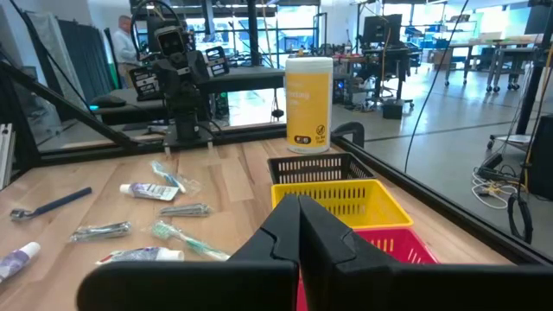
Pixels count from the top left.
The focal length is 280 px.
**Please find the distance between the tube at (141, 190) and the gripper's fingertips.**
Distance from the fingertips to the tube at (141, 190): 0.450 m.

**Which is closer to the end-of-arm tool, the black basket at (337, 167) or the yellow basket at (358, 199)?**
The hand is nearer to either the black basket at (337, 167) or the yellow basket at (358, 199), and that one is the yellow basket.

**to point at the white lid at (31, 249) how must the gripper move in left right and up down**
The gripper is lined up with the white lid at (31, 249) once it moves 0.313 m left and 0.173 m down.

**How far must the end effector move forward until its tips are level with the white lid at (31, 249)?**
In the pointing direction, the distance still to close between the jaws and the white lid at (31, 249) is 0.186 m.

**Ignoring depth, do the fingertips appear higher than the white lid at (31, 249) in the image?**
Yes.

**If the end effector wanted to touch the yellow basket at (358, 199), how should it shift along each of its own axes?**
In the gripper's frame, the offset from the fingertips to the yellow basket at (358, 199) is 0.109 m right, 0.145 m down and 0.262 m forward.

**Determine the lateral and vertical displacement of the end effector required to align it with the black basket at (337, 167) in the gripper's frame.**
Aligning the claw with the black basket at (337, 167) in the tool frame takes 0.104 m right and 0.144 m down.

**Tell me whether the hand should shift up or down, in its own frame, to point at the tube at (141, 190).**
In the tool frame, the vertical direction toward the tube at (141, 190) is down.

